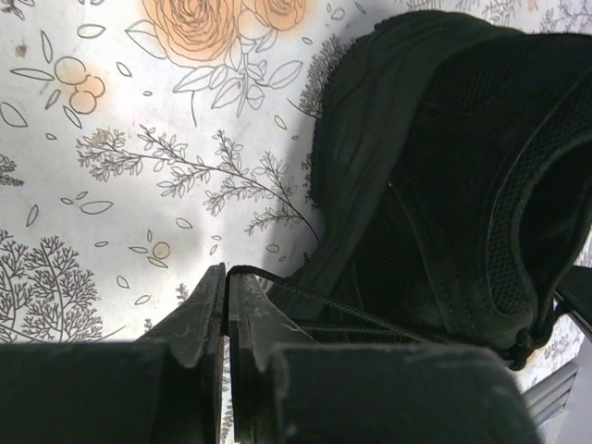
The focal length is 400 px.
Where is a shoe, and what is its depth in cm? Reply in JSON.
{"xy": [471, 142], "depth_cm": 13.9}
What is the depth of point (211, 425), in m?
0.06
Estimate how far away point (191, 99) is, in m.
0.15
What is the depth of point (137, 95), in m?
0.14
